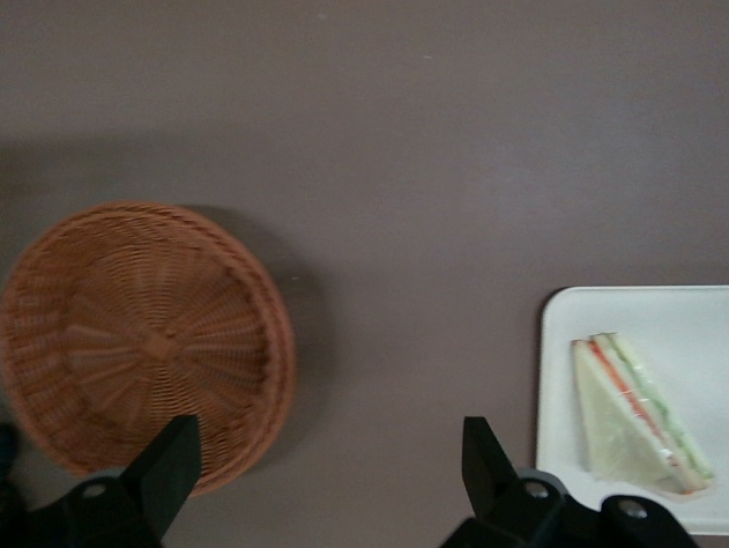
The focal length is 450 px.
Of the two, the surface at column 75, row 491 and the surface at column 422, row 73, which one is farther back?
the surface at column 422, row 73
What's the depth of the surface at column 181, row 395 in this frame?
46.4 cm
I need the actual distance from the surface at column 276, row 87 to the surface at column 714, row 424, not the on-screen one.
55.4 cm
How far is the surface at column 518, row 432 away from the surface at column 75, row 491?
44.2 cm
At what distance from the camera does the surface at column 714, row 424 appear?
44.9 cm
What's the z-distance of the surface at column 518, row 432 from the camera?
46.3 cm
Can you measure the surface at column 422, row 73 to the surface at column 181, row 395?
40.2 cm
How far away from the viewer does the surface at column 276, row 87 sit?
43.6 cm
